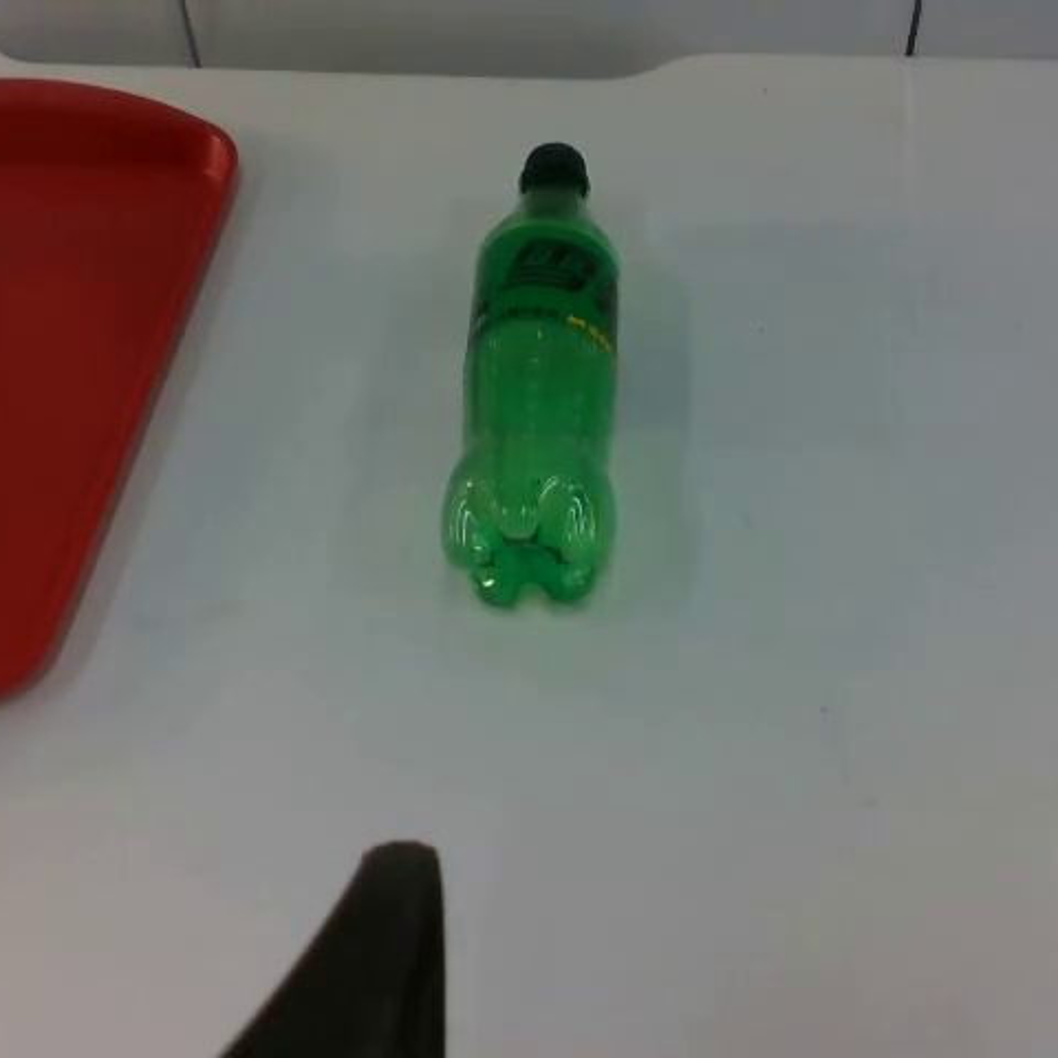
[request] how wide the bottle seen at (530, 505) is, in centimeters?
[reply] 5.7
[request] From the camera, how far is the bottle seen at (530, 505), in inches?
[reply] 17.9
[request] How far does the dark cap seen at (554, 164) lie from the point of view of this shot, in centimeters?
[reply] 59.1
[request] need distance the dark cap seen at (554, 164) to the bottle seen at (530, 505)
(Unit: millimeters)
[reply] 208
